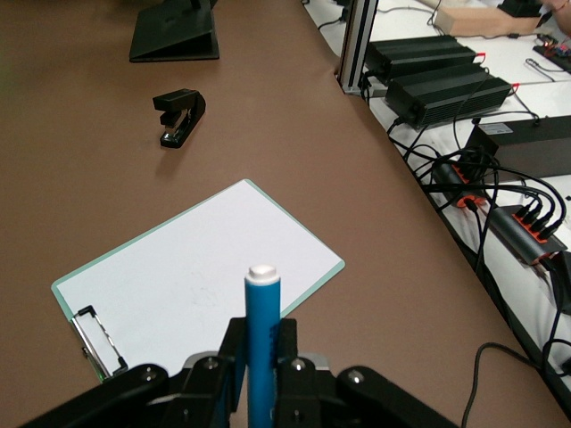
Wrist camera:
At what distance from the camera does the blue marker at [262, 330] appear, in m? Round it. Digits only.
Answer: 0.15
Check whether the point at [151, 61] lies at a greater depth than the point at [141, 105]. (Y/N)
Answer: Y
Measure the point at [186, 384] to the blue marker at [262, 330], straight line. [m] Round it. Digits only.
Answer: 0.05
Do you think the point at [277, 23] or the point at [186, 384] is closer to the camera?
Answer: point at [186, 384]
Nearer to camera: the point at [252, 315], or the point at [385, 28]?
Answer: point at [252, 315]
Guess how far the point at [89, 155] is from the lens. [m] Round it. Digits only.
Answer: 0.59
